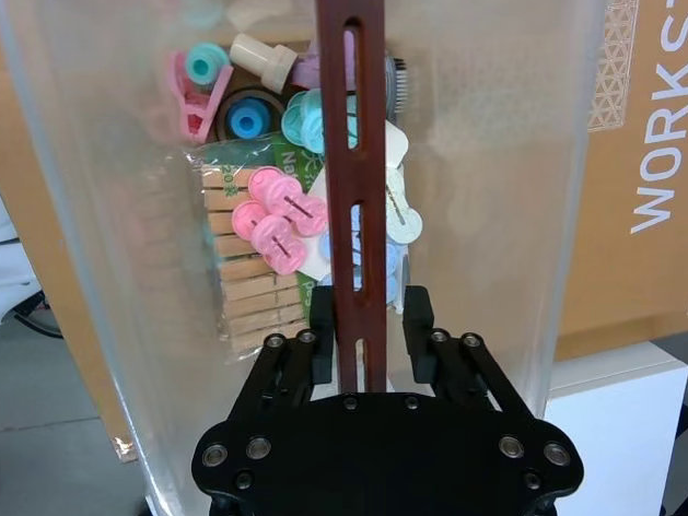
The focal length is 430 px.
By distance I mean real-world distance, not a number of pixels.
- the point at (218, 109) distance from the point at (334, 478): 23.8 cm
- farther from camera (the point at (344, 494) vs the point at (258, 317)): The point at (258, 317)
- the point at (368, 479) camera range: 10.1 cm
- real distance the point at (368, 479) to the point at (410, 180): 25.0 cm
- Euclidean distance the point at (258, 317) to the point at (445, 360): 20.3 cm
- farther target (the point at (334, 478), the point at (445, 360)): The point at (445, 360)
